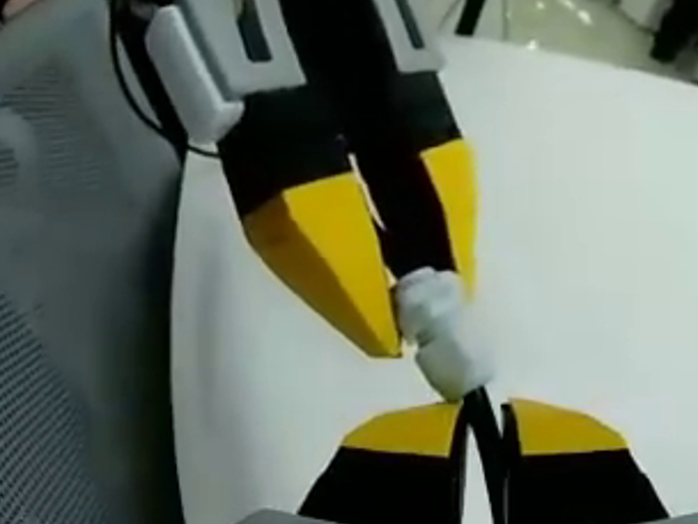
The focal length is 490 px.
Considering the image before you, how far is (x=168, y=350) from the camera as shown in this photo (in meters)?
0.295

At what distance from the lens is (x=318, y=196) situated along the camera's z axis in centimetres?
10.7

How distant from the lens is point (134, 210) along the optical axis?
0.322 meters

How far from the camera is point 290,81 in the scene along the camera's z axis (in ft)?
0.339

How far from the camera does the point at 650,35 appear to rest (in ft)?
10.209

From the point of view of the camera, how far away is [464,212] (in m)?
0.133

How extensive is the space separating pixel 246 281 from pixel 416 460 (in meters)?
0.255

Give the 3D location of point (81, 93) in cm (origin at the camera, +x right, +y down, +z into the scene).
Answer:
(-18.0, -9.5, 26.9)

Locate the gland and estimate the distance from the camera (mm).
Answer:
(439,332), 116 mm

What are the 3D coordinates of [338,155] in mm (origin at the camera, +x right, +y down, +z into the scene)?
(-3, -24, 109)

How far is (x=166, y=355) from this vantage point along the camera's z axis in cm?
29.4

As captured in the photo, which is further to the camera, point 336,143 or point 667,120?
point 667,120

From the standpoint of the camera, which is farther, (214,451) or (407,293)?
(214,451)

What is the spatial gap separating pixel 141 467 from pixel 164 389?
5.4 cm

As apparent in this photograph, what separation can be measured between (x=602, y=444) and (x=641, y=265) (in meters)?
0.387

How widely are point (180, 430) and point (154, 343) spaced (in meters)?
0.065

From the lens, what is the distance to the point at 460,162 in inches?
5.30

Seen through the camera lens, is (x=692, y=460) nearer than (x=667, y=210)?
Yes
